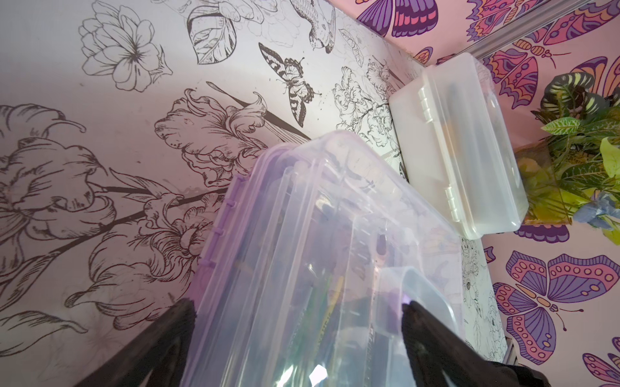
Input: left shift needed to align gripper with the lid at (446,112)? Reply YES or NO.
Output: NO.
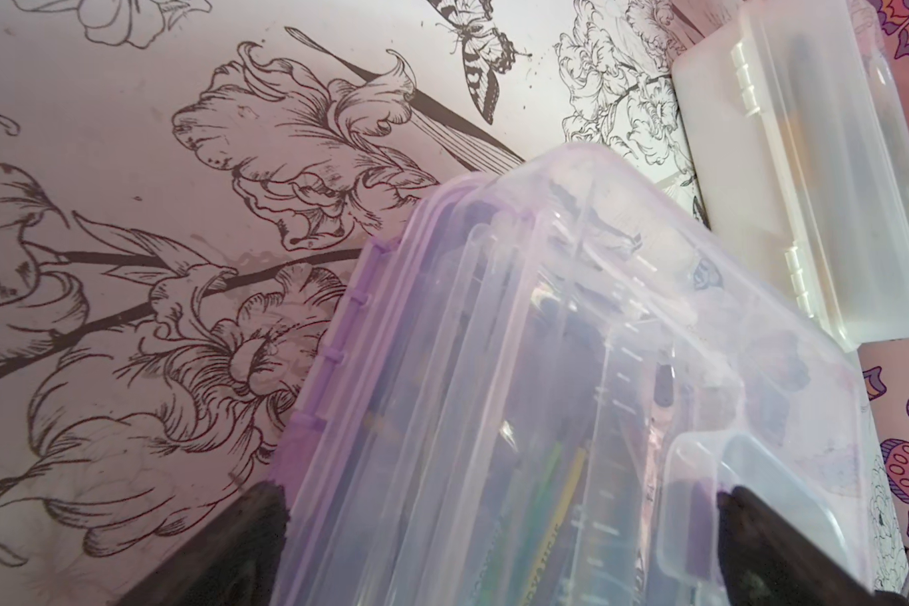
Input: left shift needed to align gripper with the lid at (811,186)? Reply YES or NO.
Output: NO.
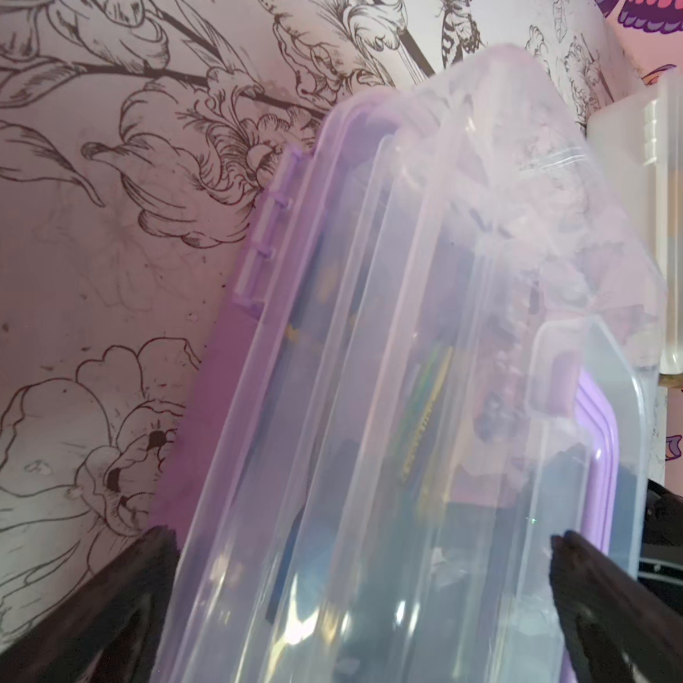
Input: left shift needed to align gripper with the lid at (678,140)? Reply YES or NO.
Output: NO.
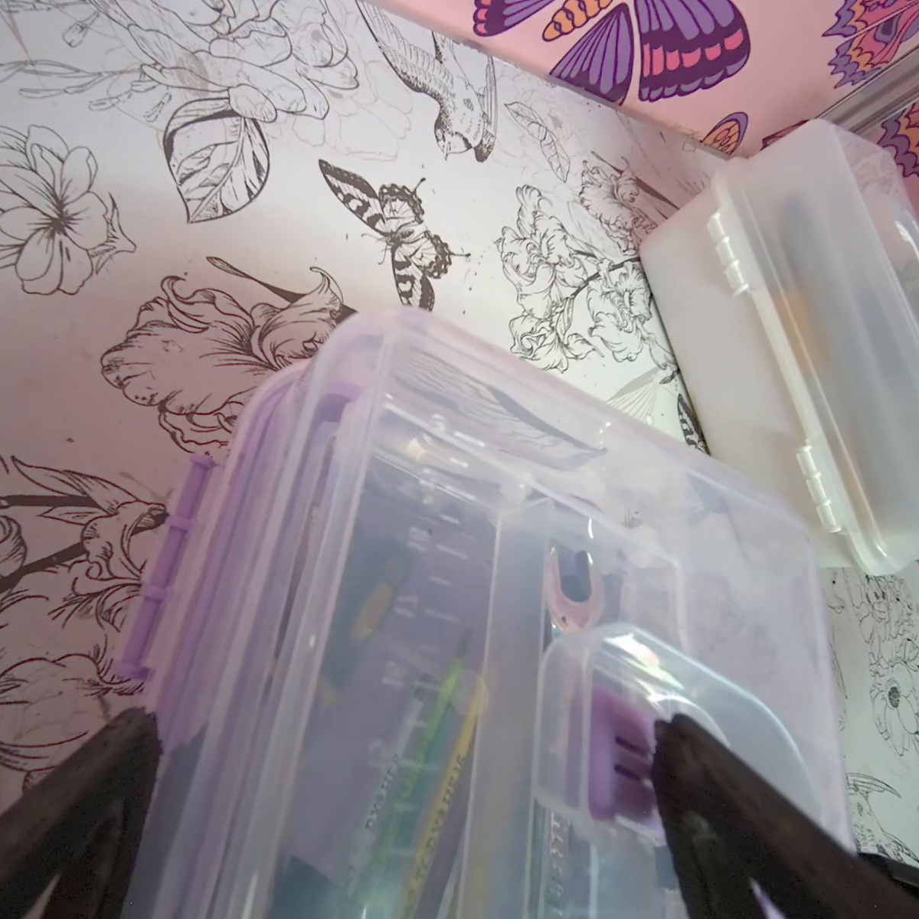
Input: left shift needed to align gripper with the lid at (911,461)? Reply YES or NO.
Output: NO.
